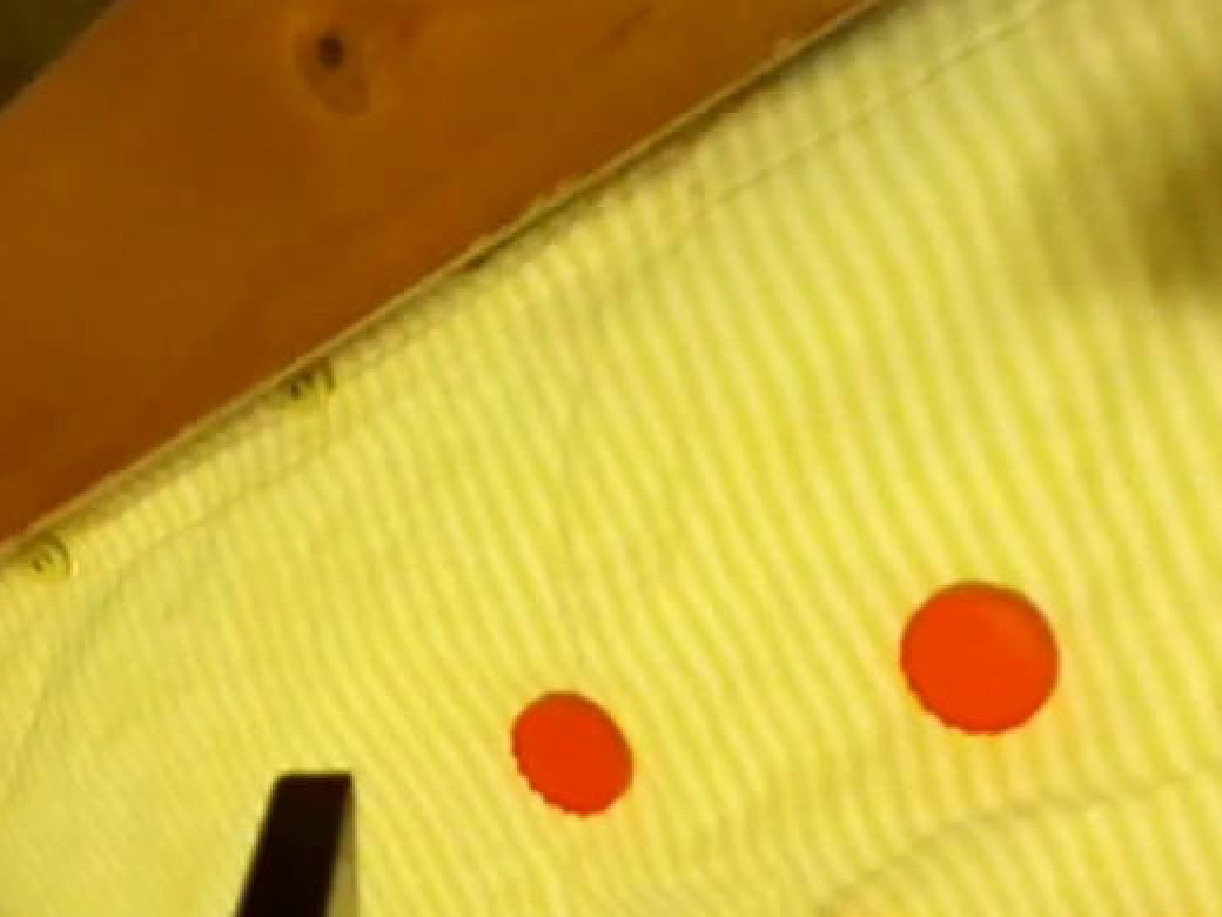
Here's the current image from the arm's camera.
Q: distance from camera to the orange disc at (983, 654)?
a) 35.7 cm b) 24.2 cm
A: a
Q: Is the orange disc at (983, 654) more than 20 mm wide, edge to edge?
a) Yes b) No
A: a
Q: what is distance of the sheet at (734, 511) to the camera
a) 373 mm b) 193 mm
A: a
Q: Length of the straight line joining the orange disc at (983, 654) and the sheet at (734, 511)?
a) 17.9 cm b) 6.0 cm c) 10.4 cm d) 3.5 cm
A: b
